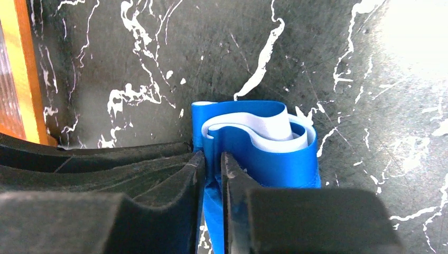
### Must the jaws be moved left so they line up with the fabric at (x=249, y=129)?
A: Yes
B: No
B

